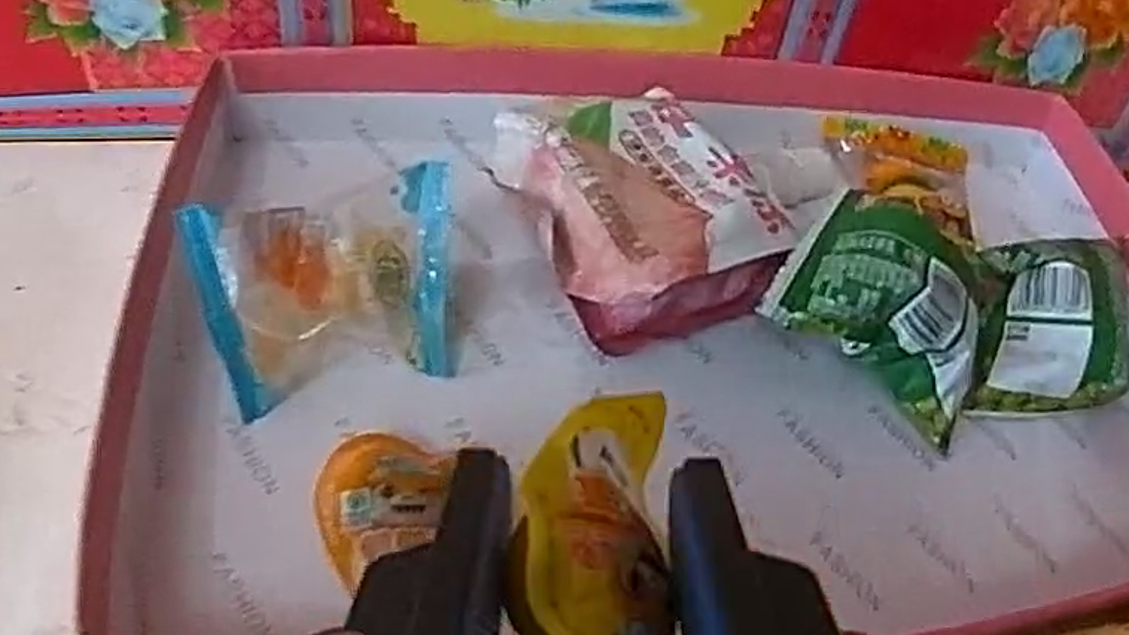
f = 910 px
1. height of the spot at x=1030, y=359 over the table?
It's 17 mm up.
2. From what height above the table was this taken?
It's 184 mm up.
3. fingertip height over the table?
The tips are 65 mm up.
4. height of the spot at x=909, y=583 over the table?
It's 0 mm up.
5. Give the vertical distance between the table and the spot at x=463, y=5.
It's 43 mm up.
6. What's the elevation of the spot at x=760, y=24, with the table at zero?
It's 42 mm up.
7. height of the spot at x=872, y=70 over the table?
Its height is 30 mm.
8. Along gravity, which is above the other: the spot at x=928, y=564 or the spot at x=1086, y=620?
The spot at x=1086, y=620 is higher.
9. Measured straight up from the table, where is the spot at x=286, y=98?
Its height is 16 mm.
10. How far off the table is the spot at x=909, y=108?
Its height is 19 mm.
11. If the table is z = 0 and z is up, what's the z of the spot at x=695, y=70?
It's 26 mm up.
